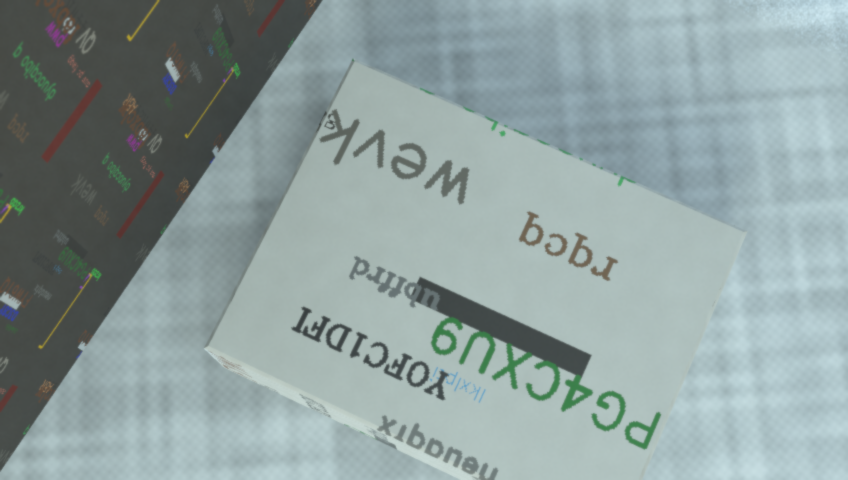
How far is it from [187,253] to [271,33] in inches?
2.14

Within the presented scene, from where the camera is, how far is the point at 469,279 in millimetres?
274

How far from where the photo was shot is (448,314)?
0.272 metres

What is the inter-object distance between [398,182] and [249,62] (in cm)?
4.7

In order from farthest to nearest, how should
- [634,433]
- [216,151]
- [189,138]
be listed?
[216,151]
[189,138]
[634,433]

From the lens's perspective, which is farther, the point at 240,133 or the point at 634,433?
the point at 240,133

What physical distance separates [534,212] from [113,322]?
101mm

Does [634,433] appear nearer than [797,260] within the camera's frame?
Yes

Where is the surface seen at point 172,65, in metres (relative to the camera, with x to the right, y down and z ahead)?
(-0.049, -0.034, 0.257)

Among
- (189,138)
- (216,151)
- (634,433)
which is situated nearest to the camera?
(634,433)

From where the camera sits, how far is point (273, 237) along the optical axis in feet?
0.908

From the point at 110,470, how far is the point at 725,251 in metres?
0.143

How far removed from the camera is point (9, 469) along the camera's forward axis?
29.4cm

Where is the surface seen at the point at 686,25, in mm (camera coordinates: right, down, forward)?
(63, -52, 318)

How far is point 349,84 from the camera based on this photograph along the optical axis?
285 millimetres

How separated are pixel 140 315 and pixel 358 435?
5.7 cm

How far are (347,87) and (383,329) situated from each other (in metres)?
0.054

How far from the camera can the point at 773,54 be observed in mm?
316

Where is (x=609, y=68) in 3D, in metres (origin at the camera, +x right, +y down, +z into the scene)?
(0.044, -0.041, 0.315)

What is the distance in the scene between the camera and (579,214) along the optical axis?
27.7cm

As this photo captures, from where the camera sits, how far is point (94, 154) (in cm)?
24.6

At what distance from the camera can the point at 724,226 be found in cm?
27.6
